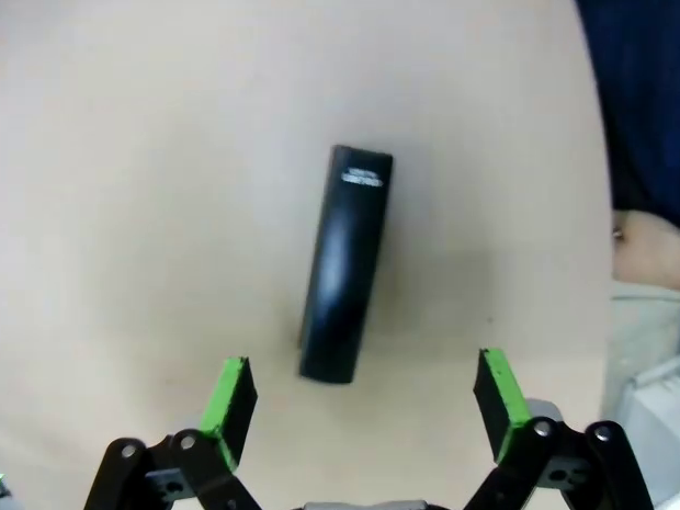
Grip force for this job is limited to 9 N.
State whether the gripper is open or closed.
The gripper is open.

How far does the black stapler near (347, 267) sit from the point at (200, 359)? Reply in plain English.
12.2 centimeters or so.

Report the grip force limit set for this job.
The grip force limit is 9 N.

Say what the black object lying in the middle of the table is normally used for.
Stapling sheets of paper together.

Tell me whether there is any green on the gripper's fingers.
Yes, there is.

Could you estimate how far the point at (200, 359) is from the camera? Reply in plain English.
That's 23.5 centimeters.

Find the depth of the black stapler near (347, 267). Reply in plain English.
18.0 centimeters from the camera.

